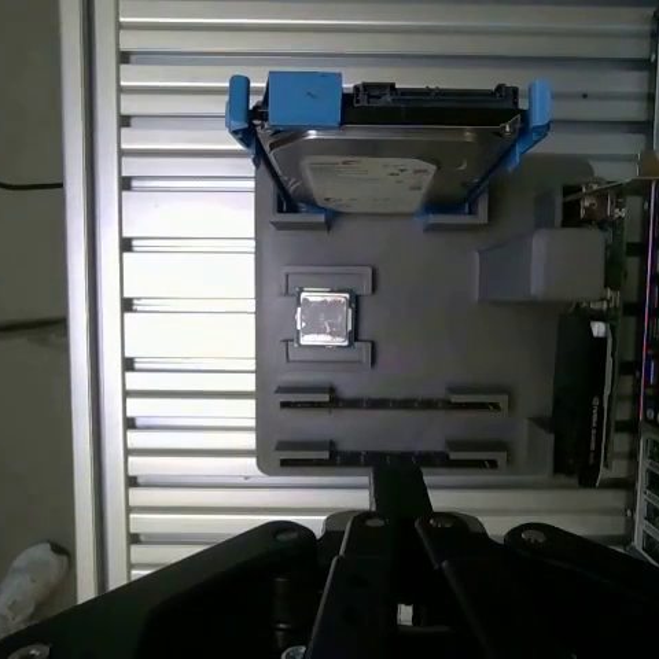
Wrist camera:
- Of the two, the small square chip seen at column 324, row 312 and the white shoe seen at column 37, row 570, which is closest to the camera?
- The small square chip, I think.
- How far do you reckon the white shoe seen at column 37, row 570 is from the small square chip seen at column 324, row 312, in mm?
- approx 1161 millimetres
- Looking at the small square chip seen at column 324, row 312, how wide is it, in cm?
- Looks like 3.6 centimetres.
